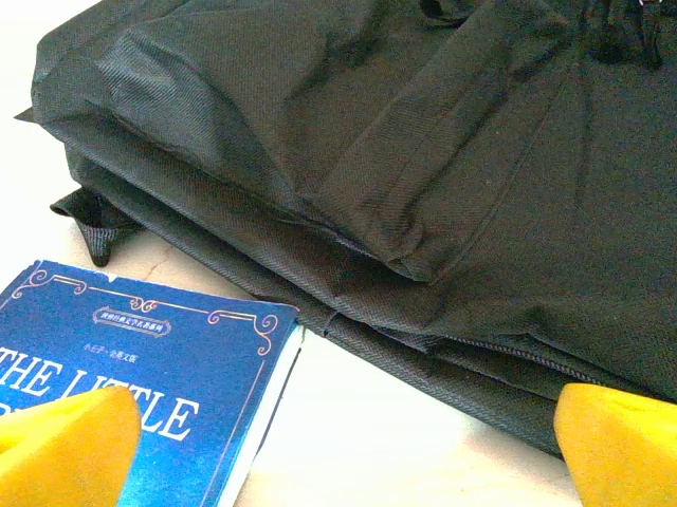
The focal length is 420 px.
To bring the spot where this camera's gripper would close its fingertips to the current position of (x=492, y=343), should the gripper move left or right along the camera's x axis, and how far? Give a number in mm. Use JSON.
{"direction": "right", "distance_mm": 51}

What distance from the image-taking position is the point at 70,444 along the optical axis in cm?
7.3

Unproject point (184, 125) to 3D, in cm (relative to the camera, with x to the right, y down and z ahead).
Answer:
(-7.0, -5.7, 18.6)

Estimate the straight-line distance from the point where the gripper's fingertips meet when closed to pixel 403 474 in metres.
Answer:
0.071

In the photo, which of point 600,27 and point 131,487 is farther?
point 600,27

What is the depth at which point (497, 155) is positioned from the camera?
7.94 inches

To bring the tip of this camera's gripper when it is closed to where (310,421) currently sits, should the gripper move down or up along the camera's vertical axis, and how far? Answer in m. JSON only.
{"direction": "down", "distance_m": 0.031}

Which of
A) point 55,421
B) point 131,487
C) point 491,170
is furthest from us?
point 491,170

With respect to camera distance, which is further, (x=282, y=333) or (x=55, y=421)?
(x=282, y=333)

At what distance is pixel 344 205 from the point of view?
15.4 cm

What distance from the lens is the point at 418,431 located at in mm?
155

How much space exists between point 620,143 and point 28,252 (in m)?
0.323

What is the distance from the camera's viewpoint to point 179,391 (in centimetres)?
15.6

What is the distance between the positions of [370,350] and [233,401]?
0.182ft

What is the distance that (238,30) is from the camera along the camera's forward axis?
0.612ft

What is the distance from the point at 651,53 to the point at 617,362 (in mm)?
228

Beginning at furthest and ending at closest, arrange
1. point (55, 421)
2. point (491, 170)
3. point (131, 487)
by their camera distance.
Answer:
point (491, 170) → point (131, 487) → point (55, 421)

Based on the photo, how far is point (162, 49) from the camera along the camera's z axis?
17.8 cm

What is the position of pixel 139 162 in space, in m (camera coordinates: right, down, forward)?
(-0.096, -0.043, 0.198)

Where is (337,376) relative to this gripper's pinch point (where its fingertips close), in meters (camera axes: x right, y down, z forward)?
(-0.002, 0.017, 0.078)

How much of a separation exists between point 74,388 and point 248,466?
7.6 centimetres

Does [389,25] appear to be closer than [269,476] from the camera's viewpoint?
No

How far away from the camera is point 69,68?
212 mm

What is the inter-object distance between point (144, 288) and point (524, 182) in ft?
0.602

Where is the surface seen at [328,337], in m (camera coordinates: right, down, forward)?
(-0.005, 0.037, 0.176)

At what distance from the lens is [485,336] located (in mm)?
140

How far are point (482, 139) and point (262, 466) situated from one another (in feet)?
0.576
